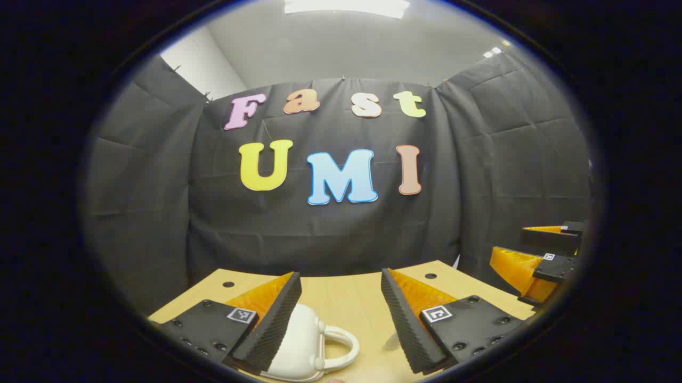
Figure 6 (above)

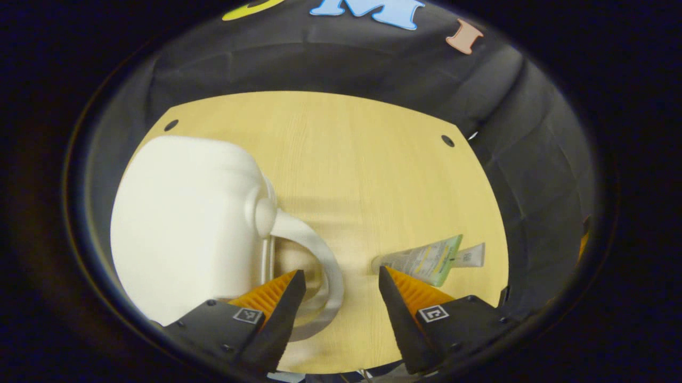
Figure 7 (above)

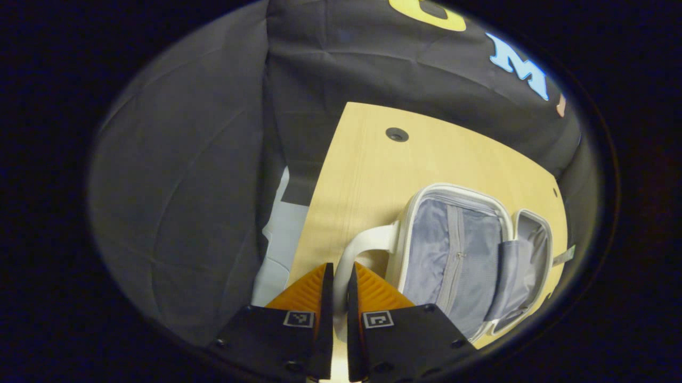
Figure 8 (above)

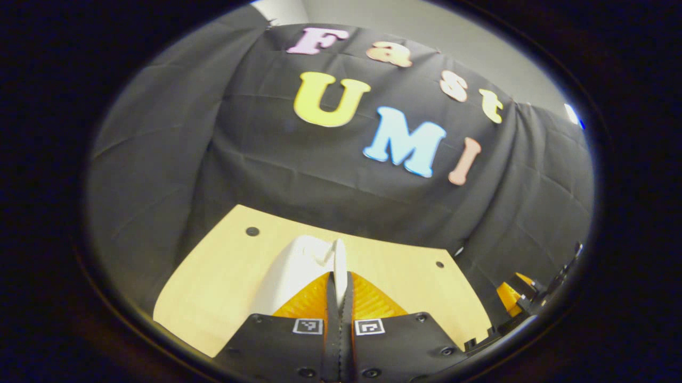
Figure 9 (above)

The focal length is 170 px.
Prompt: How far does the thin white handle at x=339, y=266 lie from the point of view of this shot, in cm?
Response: 12.4 cm

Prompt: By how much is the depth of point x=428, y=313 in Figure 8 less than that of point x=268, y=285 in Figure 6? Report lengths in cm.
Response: 4.6 cm

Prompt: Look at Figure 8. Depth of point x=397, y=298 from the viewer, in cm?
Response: 8.2 cm

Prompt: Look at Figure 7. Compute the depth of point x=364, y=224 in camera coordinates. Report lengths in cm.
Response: 25.9 cm

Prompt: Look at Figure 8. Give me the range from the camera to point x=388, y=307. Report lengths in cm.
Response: 7.4 cm

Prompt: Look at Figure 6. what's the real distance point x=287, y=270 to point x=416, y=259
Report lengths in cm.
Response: 65.2 cm

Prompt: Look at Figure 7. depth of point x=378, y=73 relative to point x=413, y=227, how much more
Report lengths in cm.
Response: 20.7 cm

